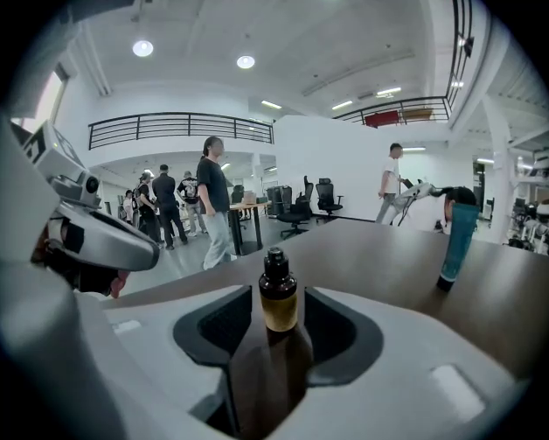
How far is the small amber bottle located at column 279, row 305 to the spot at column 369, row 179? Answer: I get 3.5 m.
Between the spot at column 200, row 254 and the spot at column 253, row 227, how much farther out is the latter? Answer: Roughly 1.3 m.
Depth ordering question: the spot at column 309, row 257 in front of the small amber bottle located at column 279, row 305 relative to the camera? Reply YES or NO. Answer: NO
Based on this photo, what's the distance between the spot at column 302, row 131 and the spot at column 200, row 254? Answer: Straight line: 4.1 m.
